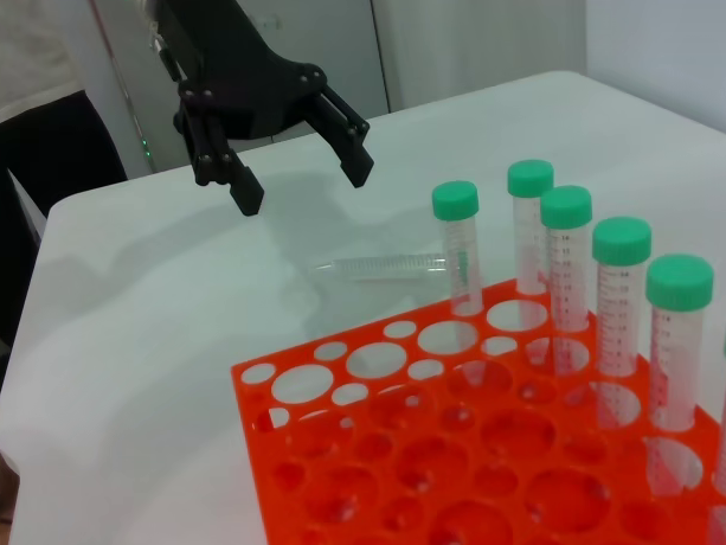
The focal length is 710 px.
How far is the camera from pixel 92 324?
529 millimetres

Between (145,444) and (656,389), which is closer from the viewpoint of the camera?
(656,389)

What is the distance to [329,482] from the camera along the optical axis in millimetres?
277

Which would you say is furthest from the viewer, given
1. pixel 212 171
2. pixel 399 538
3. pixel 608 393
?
pixel 212 171

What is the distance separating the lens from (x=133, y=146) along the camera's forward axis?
6.881 feet

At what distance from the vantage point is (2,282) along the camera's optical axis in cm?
125.9

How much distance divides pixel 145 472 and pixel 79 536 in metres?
0.045

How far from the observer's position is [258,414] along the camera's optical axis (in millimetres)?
312

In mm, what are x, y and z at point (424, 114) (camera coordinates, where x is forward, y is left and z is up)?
(829, -71, 182)

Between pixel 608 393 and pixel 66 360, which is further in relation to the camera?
pixel 66 360

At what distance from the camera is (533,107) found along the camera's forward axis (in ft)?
2.616

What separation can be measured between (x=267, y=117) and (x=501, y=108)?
0.463 m

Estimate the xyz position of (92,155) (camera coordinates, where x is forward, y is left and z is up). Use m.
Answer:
(1.276, 0.474, 0.205)

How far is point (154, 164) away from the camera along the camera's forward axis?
2133 millimetres

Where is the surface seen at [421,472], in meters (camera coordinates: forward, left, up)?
(0.283, -0.023, -0.079)

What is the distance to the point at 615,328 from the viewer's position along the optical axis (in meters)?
0.283

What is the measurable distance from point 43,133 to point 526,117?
82.5 centimetres

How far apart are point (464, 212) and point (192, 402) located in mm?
217

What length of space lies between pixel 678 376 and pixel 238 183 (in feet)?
0.819

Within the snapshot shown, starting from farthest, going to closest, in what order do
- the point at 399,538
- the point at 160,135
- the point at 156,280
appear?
the point at 160,135, the point at 156,280, the point at 399,538

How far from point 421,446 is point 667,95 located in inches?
23.60

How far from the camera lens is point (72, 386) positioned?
46.6cm

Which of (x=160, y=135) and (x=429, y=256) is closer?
(x=429, y=256)
